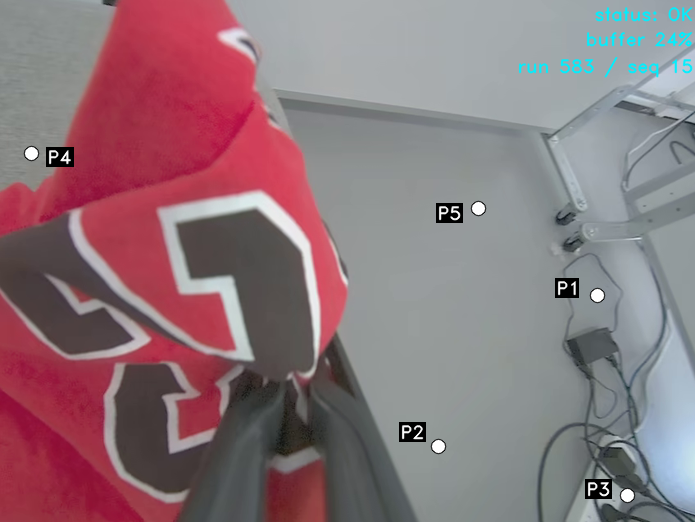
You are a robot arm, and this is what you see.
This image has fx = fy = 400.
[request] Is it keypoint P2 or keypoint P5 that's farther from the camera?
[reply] My answer is keypoint P5.
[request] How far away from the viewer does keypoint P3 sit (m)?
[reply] Roughly 1.56 meters from the viewpoint.
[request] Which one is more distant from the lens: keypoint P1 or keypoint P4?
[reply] It's keypoint P1.
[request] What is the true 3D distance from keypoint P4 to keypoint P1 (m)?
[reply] Roughly 2.07 meters in a straight line.
